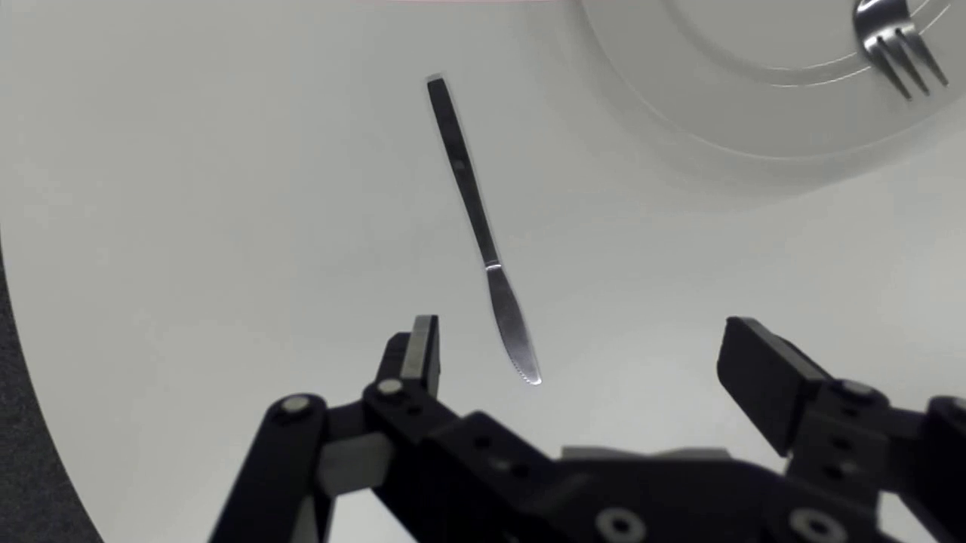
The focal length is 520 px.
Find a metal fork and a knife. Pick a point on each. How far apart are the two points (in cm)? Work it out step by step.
Metal fork: pixel (884, 23), depth ≈ 26.6 cm
Knife: pixel (508, 314), depth ≈ 33.4 cm
Gap across the image ≈ 24.4 cm
Depth gap = 33.4 - 26.6 = 6.8 cm
Total distance = √(gap across the image² + depth gap²) = √(24.4² + 6.8²) = 25.3 cm
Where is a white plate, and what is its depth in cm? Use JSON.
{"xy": [746, 69], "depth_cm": 28.4}
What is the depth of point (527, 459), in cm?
8.6
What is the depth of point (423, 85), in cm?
28.8
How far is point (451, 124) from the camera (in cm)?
29.5
